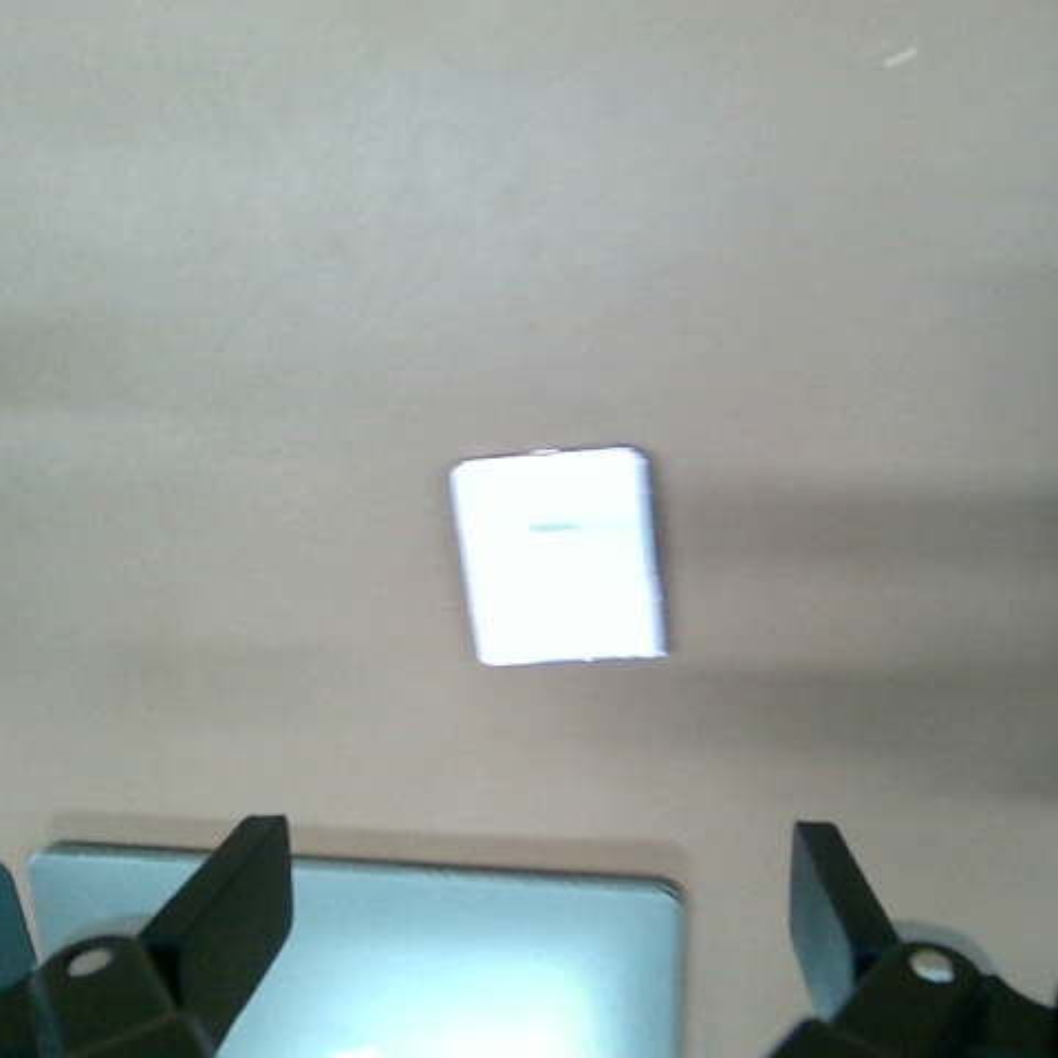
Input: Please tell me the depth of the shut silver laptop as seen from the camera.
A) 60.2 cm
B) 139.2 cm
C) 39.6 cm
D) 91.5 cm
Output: C
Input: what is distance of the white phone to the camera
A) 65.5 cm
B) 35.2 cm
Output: B
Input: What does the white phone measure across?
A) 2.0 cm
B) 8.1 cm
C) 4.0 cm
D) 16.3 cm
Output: B
